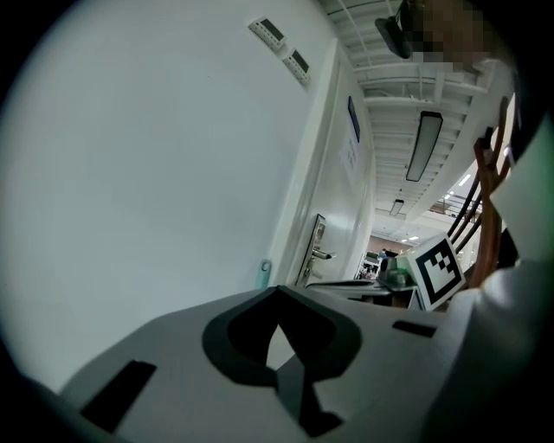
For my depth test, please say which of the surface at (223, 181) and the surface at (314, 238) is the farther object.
the surface at (314, 238)
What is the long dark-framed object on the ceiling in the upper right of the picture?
It is a rectangular ceiling light.
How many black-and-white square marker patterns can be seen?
There is one black-and-white square marker pattern.
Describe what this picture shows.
A wide fisheye view looks along a white wall and a white door in an indoor space, with a black-and-white marker and a white slatted ceiling on the right and gripper parts along the bottom.
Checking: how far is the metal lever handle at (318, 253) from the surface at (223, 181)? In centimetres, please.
37.0 cm
